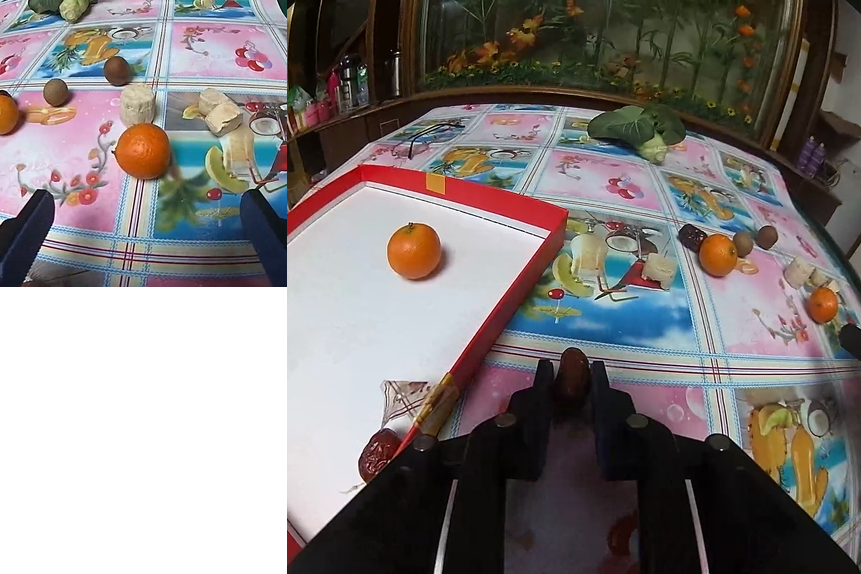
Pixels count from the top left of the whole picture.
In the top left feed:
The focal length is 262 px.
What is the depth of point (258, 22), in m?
0.318
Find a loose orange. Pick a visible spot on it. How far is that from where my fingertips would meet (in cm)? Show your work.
Where the fingertips would meet: at (148, 194), depth ≈ 12.9 cm
Loose orange: at (144, 150), depth ≈ 14.4 cm
Forward = object depth − fingertip depth = 14.4 − 12.9 = 1.5 cm
Right of the fingertips ≈ -0.2 cm
Down from the fingertips ≈ -2.2 cm
Total distance = √(forward² + right² + down²) = √(1.5² + (-0.2)² + (-2.2)²) = 2.7 cm
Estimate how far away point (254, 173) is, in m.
0.156
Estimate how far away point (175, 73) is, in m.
0.239
